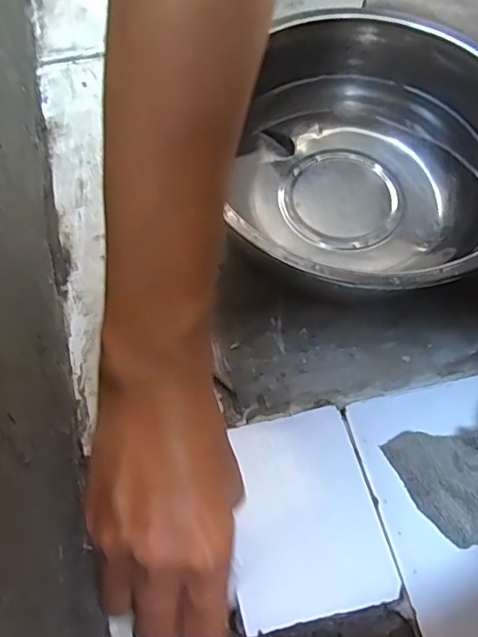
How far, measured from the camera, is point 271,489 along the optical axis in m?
0.338

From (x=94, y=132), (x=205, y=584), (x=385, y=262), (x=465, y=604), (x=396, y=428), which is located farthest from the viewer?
(x=94, y=132)

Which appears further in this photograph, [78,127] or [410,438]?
[78,127]

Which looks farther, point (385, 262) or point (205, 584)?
point (385, 262)

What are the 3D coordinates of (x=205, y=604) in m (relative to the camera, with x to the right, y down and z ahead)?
(-0.014, 0.122, 0.229)

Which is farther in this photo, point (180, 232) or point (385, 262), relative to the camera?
point (385, 262)

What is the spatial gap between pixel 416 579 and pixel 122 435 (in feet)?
0.639

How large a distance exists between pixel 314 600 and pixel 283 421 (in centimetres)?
10.6

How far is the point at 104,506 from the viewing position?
23.7 cm

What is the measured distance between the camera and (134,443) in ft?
0.775

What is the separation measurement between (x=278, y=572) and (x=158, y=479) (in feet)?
0.413

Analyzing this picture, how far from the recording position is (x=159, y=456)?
235 millimetres

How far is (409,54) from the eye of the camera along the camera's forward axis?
0.424 metres

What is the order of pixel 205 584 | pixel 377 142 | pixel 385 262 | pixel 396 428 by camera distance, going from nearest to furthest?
pixel 205 584 → pixel 396 428 → pixel 385 262 → pixel 377 142

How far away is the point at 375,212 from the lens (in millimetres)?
415

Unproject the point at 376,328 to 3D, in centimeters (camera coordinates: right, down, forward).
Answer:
(9.6, 0.7, 39.1)

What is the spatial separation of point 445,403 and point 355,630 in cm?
15.1

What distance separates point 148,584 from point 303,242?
0.839 ft

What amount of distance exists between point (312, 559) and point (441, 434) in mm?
114

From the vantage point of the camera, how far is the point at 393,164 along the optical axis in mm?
432

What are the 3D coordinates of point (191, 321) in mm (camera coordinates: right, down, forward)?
(-21, 1, 240)

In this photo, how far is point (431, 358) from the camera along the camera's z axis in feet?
1.246

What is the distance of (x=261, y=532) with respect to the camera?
0.326m
